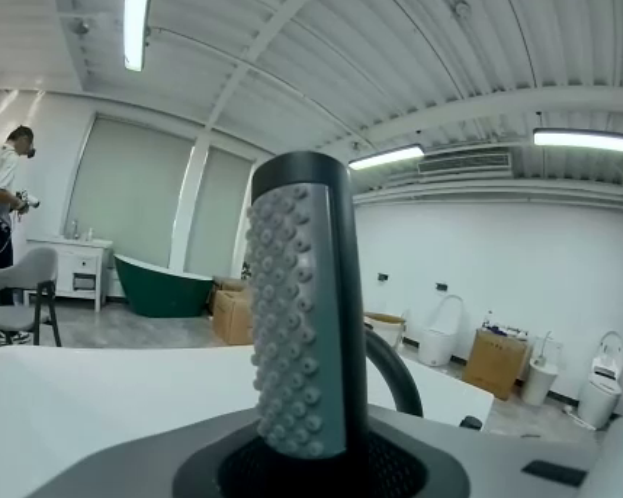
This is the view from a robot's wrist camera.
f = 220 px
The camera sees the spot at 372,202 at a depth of 4.49 metres.
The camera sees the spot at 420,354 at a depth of 2.48 metres.
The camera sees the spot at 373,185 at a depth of 4.38 metres.
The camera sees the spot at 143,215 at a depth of 2.67 metres.
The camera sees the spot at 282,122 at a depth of 3.04 metres.
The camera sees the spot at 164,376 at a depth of 0.48 metres.
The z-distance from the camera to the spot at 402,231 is 3.88 metres.
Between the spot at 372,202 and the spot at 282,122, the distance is 2.35 metres.
